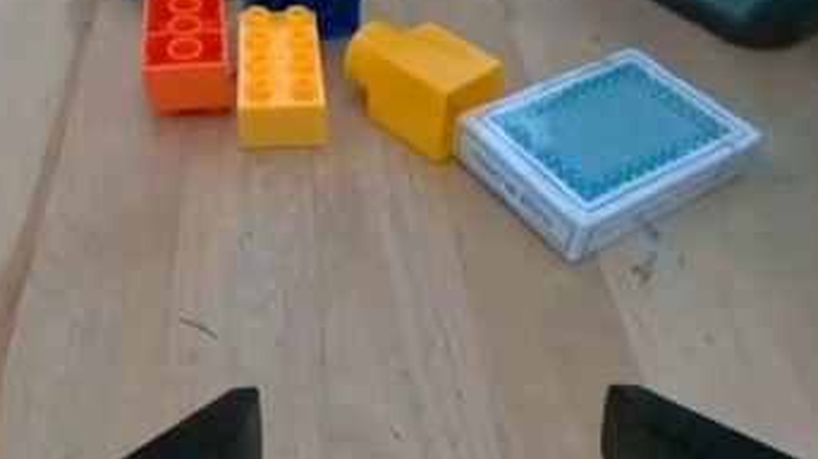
Side to side, the width of the yellow brick seen at [281, 108] is about 0.030m.
